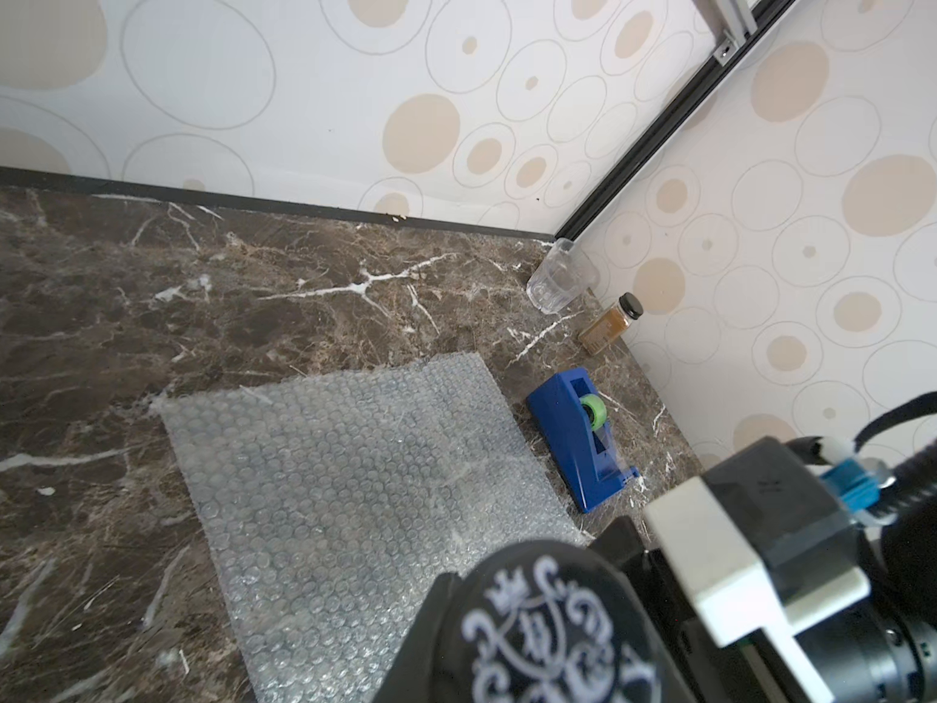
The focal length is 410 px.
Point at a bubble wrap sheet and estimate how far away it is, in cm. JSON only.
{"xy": [361, 481], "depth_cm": 34.4}
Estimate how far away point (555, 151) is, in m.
0.67
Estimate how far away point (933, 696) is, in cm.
15.3
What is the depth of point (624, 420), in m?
0.65
